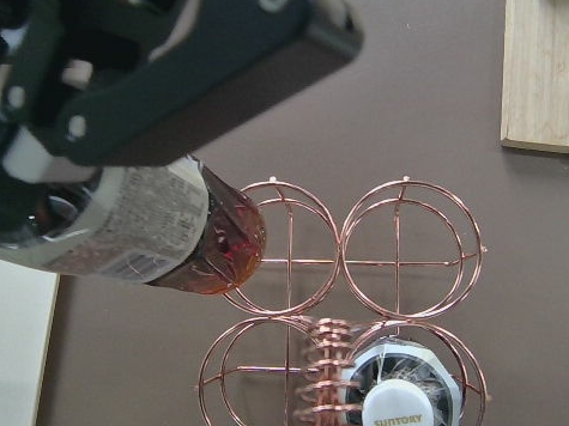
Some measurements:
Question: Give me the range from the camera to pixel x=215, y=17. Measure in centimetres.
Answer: 11.6 cm

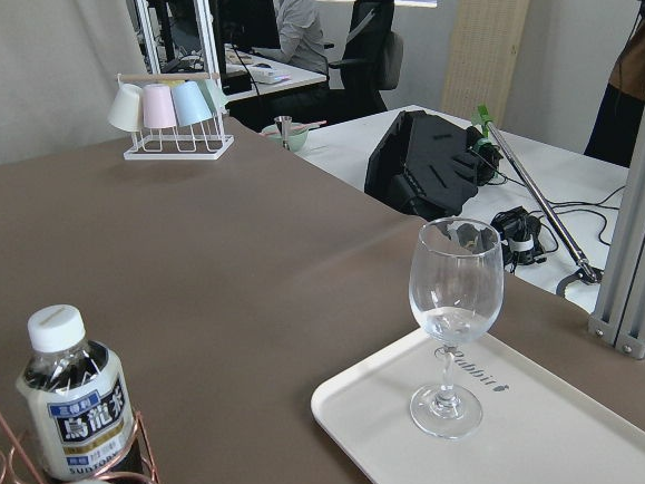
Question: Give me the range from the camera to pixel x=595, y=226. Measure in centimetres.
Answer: 99.5 cm

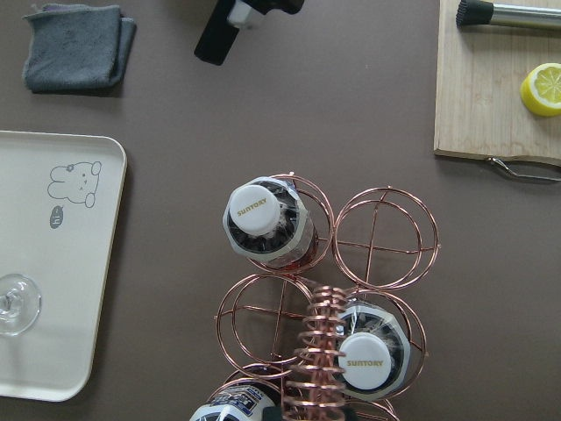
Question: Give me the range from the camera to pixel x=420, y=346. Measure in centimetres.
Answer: 44.4 cm

